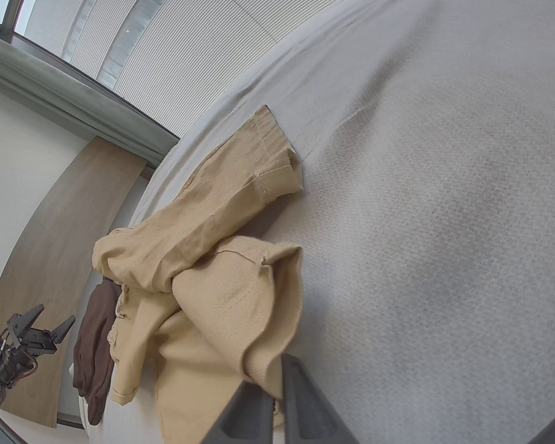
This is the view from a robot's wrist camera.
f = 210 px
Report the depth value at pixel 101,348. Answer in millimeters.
318 mm
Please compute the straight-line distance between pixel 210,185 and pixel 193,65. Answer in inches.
43.5 in
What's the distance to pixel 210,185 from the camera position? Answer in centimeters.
26.4 cm
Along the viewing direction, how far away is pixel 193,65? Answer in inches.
37.4 in
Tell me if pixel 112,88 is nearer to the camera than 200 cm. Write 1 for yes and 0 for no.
1
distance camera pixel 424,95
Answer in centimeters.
9.9 cm
